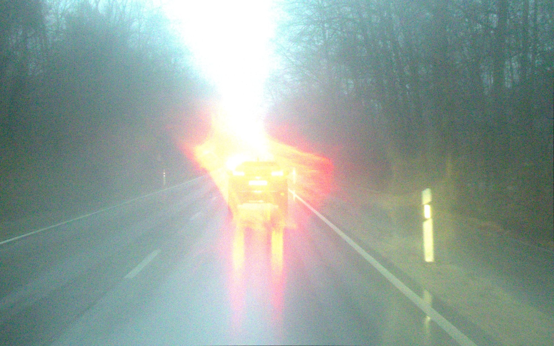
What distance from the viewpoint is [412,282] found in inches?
468

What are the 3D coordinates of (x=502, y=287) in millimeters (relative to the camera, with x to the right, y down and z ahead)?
(2841, 1464, 12337)

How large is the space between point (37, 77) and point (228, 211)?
23.6m

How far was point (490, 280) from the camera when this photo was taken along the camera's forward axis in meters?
13.0

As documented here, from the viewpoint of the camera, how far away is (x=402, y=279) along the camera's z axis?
42.0 feet

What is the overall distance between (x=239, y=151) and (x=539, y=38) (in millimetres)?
11773

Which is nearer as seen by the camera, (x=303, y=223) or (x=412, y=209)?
(x=412, y=209)

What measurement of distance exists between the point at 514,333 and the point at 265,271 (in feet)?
62.0

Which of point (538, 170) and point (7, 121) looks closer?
point (538, 170)

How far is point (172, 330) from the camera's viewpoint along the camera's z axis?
8.88 metres

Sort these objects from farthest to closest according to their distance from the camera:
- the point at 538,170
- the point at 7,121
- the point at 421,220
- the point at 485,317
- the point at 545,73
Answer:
the point at 7,121, the point at 545,73, the point at 538,170, the point at 421,220, the point at 485,317

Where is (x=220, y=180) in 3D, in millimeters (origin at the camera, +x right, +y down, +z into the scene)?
(-1532, 298, 27730)

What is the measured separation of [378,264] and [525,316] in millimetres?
4872

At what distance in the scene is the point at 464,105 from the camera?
39.1 meters

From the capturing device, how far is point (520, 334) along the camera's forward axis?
29.4 ft

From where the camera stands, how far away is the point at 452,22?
127ft

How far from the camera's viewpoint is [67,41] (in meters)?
43.5

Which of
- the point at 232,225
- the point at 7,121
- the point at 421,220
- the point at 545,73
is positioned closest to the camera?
the point at 421,220

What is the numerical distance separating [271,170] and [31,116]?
79.9 ft

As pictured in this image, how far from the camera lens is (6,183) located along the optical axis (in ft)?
145

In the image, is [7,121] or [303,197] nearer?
[303,197]

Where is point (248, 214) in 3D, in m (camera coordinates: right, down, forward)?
(-0.75, 1.25, 27.69)

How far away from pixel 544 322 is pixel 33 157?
122 ft
